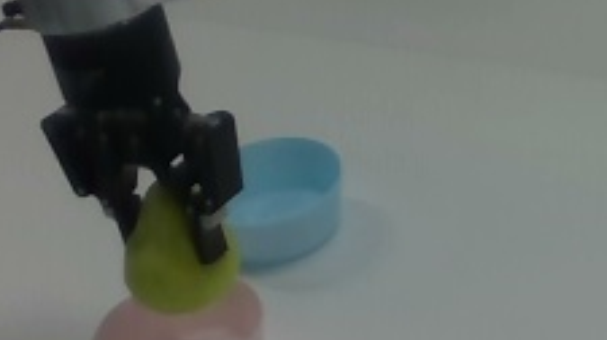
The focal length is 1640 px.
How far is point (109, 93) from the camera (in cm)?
99.9
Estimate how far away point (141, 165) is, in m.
1.052
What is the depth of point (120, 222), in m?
1.090
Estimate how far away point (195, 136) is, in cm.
101.0
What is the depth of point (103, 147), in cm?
104.6
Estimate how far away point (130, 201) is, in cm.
109.3
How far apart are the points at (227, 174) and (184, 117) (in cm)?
4.7
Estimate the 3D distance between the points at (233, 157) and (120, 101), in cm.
8.0
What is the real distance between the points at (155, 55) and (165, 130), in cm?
4.9
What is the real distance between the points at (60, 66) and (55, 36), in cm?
2.3
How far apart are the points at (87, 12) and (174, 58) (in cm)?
7.4
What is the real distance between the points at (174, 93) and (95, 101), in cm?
4.9
